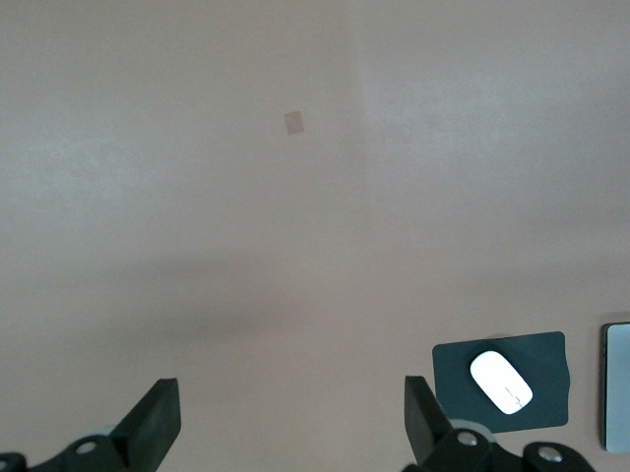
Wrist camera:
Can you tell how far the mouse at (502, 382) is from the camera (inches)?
Around 22.7 inches

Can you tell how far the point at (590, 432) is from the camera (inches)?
Around 24.0 inches

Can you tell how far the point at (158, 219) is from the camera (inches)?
Around 22.1 inches

